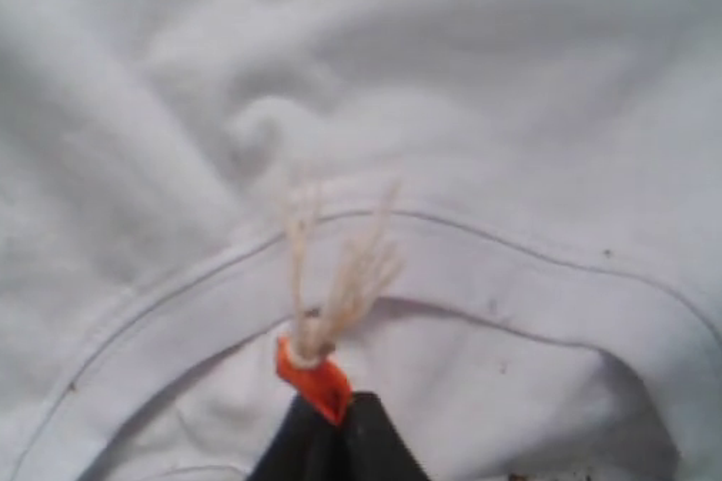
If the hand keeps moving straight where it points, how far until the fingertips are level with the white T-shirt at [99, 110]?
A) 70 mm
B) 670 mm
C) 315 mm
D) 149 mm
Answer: A
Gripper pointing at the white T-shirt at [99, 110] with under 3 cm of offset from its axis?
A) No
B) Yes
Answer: A
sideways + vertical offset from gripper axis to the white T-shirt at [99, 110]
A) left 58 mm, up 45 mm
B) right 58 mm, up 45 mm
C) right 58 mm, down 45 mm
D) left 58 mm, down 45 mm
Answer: A
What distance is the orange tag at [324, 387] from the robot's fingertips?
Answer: 11 mm
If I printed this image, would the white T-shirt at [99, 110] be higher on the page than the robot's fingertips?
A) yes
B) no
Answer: A
